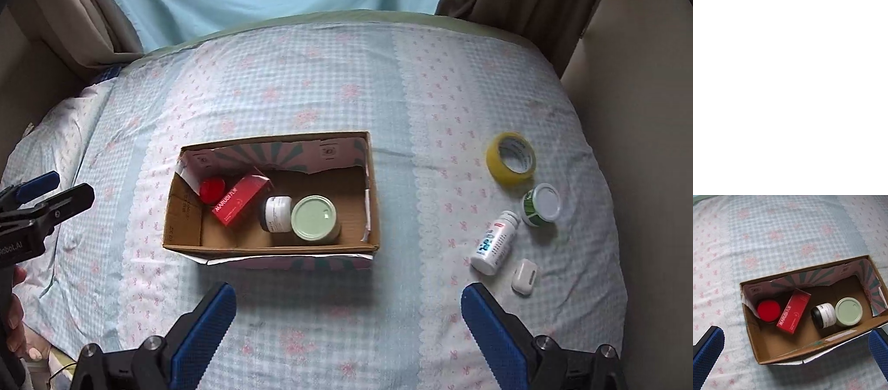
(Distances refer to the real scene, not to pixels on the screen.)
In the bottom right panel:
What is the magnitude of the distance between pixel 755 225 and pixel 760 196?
0.495ft

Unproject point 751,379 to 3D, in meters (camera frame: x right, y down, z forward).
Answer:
(-0.094, 0.208, 0.365)

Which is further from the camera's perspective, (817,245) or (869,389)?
(817,245)

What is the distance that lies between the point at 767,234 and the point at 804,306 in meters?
0.265

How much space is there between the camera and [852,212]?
559 mm

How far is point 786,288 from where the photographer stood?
1.361 feet

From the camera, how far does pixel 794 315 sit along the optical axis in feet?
1.264

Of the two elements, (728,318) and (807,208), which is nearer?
(728,318)

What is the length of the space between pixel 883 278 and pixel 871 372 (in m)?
0.280

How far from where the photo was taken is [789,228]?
1.711 ft

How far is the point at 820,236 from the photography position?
20.23 inches

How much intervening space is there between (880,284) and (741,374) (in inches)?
15.43

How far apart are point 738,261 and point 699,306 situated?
17.1cm

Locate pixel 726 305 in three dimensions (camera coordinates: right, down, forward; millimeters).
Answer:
(-167, 34, 429)

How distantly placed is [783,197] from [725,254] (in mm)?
308

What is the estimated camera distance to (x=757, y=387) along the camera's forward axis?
35.8cm

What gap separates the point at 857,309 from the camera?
39.0 centimetres

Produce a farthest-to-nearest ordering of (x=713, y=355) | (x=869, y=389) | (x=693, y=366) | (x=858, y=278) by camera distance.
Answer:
(x=858, y=278) → (x=869, y=389) → (x=713, y=355) → (x=693, y=366)

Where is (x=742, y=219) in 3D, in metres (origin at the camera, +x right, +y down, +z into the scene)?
(-0.169, -0.247, 0.535)

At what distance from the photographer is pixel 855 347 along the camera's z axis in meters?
0.396

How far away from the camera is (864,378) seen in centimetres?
36.3

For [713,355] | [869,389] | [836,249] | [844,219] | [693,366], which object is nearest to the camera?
[693,366]

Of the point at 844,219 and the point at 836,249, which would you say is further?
the point at 844,219
